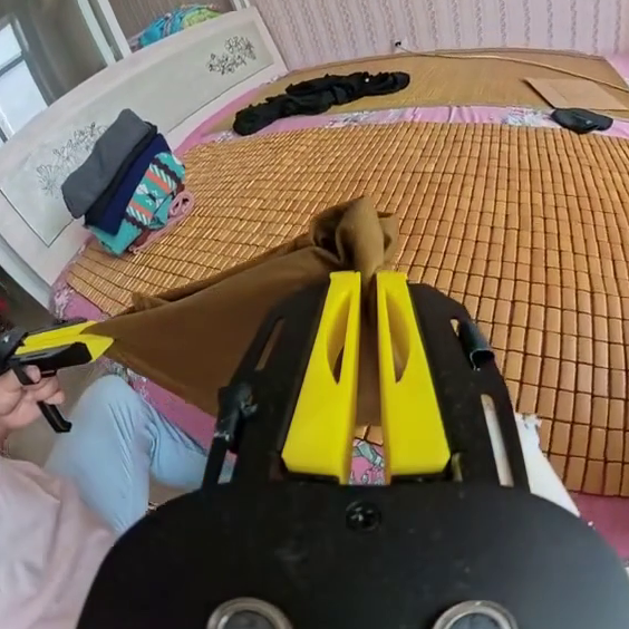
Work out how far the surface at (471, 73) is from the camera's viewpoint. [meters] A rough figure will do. 0.9 m.
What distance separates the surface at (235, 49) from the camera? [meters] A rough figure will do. Somewhere near 1.4 m.
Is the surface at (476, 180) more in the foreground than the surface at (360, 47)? yep
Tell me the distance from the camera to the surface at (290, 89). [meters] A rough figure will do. The surface at (290, 89) sits about 1.2 m away.
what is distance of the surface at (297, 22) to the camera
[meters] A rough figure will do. About 1.5 m from the camera.
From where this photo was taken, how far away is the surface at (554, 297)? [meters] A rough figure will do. Estimated at 0.4 m.
